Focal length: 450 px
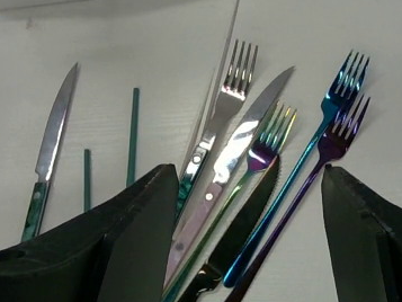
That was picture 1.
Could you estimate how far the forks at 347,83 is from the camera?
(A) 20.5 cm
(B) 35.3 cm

(B)

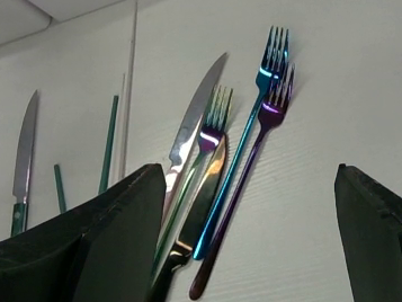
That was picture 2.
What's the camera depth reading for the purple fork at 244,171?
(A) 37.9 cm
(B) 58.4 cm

(A)

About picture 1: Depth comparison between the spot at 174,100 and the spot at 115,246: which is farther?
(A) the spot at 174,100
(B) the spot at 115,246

(A)

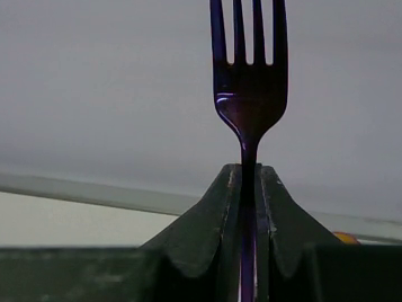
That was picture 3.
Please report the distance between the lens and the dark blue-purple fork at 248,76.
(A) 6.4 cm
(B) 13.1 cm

(B)

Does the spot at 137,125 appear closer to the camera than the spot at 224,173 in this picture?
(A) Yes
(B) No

(B)

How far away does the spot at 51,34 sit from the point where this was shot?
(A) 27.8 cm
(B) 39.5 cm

(B)

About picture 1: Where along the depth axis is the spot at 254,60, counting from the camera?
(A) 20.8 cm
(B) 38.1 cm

(B)

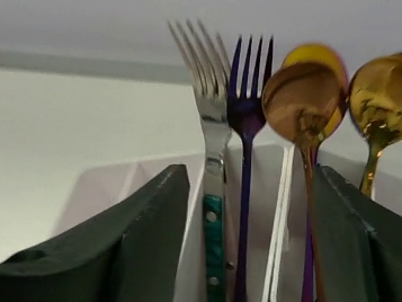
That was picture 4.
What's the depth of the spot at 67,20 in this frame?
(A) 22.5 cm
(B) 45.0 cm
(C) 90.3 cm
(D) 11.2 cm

(B)

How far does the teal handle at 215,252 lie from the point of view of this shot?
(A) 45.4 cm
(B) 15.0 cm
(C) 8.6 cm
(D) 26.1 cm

(D)

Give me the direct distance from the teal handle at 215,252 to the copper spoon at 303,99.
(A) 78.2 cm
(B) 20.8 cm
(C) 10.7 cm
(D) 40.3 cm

(C)

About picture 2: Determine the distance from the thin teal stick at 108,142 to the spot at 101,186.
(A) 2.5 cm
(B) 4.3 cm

(B)

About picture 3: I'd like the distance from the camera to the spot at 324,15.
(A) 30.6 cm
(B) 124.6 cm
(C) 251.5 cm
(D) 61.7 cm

(A)

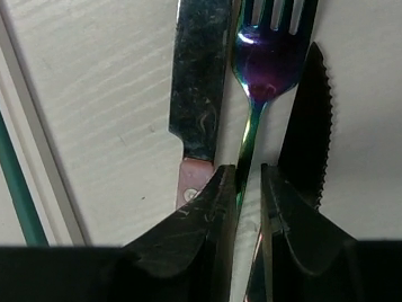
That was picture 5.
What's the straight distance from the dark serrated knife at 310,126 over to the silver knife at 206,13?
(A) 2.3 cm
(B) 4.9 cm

(B)

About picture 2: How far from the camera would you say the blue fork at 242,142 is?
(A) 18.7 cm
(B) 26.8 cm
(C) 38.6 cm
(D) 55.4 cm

(C)

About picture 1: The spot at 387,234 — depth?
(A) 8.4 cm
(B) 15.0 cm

(A)

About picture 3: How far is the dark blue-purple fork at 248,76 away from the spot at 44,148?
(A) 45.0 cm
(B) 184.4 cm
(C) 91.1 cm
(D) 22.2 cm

(A)

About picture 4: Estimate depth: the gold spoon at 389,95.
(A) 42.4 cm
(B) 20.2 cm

(B)

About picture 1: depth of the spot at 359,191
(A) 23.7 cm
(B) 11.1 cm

(B)

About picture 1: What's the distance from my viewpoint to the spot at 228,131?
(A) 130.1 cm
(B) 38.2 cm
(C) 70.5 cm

(B)

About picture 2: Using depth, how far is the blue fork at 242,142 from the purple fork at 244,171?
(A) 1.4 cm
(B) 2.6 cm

(B)

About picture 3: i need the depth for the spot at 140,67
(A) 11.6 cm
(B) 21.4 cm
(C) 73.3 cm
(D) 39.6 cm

(D)

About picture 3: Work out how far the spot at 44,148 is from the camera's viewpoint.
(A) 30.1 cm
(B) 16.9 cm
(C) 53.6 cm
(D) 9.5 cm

(C)

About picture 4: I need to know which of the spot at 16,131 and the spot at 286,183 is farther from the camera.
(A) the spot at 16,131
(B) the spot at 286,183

(A)

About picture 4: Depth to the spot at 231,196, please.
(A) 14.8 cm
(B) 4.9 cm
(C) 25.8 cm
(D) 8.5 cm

(C)

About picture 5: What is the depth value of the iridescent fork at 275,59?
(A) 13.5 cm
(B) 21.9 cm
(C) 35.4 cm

(A)

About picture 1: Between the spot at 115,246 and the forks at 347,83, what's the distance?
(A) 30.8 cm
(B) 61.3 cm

(A)

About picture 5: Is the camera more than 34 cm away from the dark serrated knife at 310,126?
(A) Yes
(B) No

(B)

